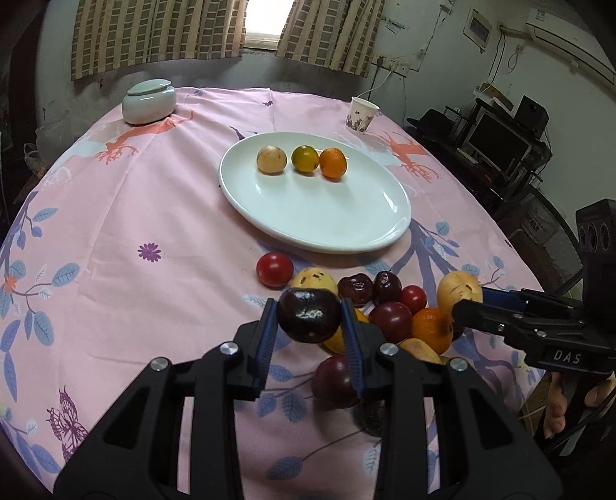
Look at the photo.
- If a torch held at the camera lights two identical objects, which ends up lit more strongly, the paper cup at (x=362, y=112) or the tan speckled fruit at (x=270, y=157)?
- The tan speckled fruit.
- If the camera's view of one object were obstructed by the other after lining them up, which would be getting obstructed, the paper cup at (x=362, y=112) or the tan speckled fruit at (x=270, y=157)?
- The paper cup.
